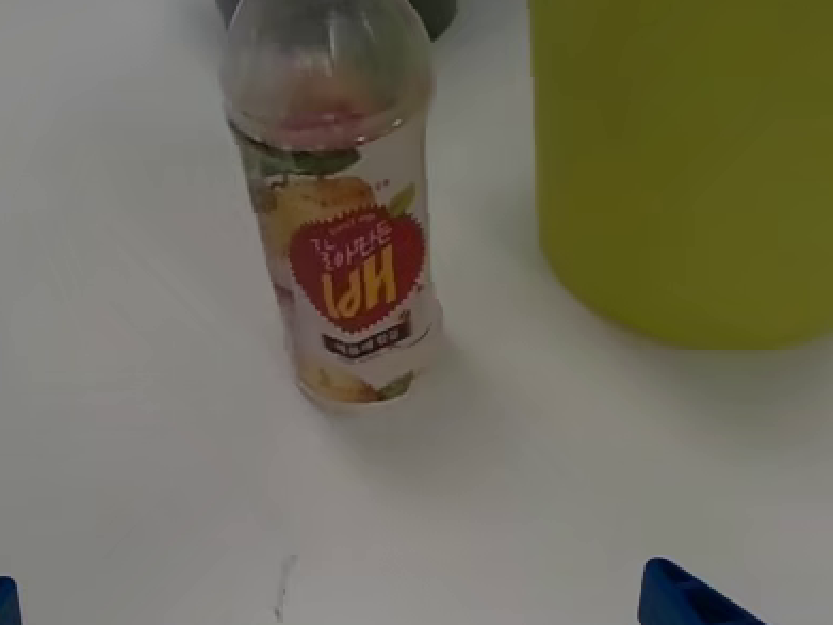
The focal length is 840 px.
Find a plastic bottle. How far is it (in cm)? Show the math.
Position in the image: (333, 161)
Endpoints: (228, 124), (428, 117)
Apparent size = sqrt((428 - 228)^2 + (124 - 117)^2) = 200 px
True size ≈ 6.2 cm
Distance = focal length * true size / apparent size = 840 * 6.2 / 200 = 26.0 cm
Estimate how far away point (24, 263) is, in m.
0.44
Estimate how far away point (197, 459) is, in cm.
35.1
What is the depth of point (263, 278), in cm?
42.4
